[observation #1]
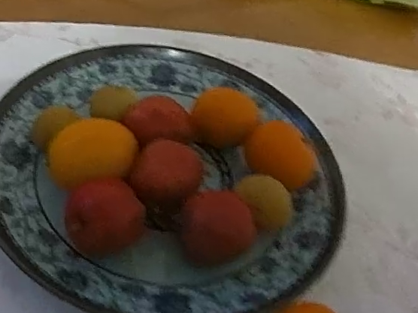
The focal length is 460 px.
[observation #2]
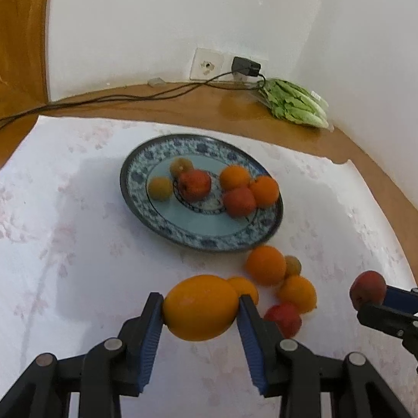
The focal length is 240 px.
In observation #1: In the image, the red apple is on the left.
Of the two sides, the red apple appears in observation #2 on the right.
